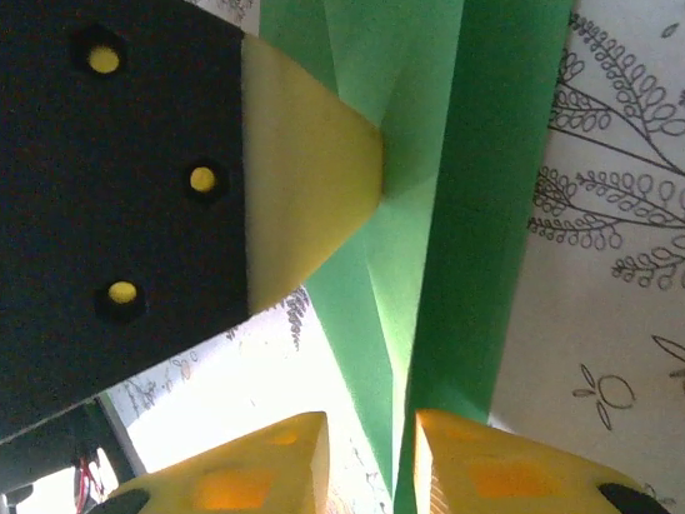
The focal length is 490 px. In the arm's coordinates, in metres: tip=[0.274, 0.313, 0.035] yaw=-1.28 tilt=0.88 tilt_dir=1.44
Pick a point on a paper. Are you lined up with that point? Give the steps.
Paper: pixel (631, 367)
Where the gripper would land, going straight down: (424, 407)
Error right in the image ≈ 0.037 m
Error up in the image ≈ 0.017 m
Image right, in the arm's axes = (cos(yaw), sin(yaw)) = (cos(-1.28), sin(-1.28)) = (0.287, -0.958)
Image up, in the arm's axes = (-sin(yaw), cos(yaw)) = (0.958, 0.287)
Move = error right × image right + error up × image up = 0.037 × (0.287, -0.958) + 0.017 × (0.958, 0.287) = (0.027, -0.031) m
New position = tip + move = (0.274, 0.313) + (0.027, -0.031) = (0.301, 0.282) m
Length of the move = √(0.027² + (-0.031)²) = 0.041 m
Lined up (within 0.02 m)? 0.041 ≥ 0.02, so no
